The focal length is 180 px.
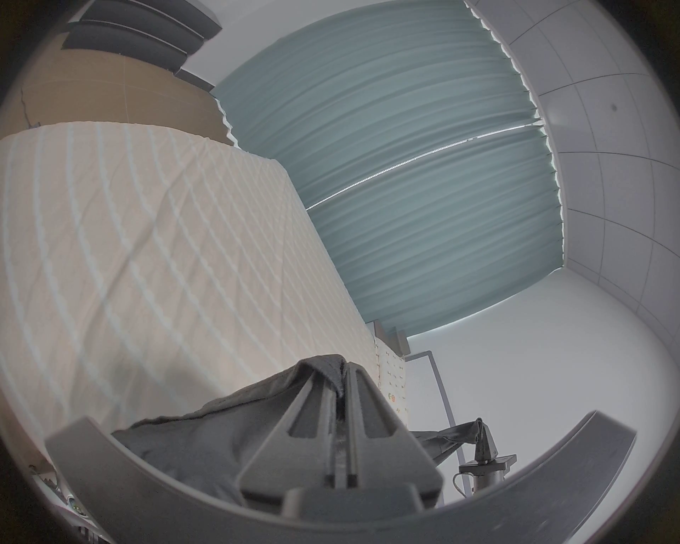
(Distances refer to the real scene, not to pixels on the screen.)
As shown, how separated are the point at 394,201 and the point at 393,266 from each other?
1.878 feet

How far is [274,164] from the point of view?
99.9 cm

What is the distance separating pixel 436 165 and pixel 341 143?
0.783 m

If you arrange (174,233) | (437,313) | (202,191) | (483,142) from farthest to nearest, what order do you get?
(437,313) > (483,142) > (202,191) > (174,233)

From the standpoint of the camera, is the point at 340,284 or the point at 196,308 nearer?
the point at 196,308

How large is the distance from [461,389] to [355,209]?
170.5 centimetres

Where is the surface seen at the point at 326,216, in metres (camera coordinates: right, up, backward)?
(-0.110, 0.472, -1.550)

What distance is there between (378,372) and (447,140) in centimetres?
190.6

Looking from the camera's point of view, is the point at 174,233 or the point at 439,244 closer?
the point at 174,233

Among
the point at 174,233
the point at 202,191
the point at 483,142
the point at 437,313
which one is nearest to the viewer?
the point at 174,233

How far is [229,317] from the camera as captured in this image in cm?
38.3

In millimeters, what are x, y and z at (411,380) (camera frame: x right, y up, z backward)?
(638, -960, -1413)

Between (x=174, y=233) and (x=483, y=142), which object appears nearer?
(x=174, y=233)

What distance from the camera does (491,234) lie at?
1398 mm

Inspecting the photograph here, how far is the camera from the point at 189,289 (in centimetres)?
31.0

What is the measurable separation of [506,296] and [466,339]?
75.3 cm

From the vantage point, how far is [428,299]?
5.742 ft

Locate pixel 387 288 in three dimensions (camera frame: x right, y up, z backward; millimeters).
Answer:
(477, -161, -1752)

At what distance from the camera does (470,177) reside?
1245 mm

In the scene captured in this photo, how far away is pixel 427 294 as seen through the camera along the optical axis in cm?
172.8

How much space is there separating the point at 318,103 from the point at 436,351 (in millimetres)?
2471

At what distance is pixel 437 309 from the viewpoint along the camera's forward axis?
1.789 meters

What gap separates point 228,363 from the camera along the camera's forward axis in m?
0.330
